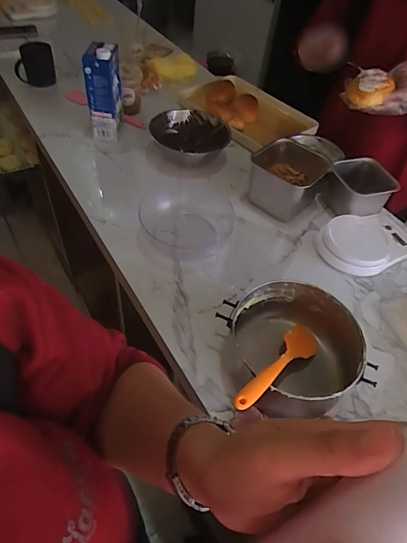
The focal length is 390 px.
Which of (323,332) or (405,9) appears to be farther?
(405,9)

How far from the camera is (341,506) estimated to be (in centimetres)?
17.0

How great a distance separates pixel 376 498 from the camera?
15.8cm

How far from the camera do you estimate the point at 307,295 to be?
0.605 m

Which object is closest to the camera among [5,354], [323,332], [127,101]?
[5,354]

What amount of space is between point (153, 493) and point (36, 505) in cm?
95.0

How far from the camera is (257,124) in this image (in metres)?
1.070

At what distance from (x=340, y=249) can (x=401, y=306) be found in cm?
14.6

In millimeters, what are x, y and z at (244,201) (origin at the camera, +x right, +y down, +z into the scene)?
(91, -154, 856)

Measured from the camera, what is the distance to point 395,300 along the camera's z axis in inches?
27.79

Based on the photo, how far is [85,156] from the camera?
93.5 centimetres

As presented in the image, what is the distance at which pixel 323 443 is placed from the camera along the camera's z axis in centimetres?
17.0

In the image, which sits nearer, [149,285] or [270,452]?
[270,452]

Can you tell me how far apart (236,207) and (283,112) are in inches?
16.43

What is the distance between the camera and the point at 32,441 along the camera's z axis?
217 mm

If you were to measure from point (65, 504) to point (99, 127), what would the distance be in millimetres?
879

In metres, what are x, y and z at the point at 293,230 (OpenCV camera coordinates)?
(0.186, -0.085, 0.802)

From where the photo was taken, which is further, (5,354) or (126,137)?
(126,137)

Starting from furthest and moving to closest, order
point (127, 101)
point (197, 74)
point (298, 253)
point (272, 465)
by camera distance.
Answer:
point (197, 74) → point (127, 101) → point (298, 253) → point (272, 465)

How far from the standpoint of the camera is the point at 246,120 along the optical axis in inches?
41.68

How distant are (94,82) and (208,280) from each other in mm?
535

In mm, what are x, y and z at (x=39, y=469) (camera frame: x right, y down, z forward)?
(-92, 111, 217)

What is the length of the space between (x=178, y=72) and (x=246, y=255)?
2.482 feet
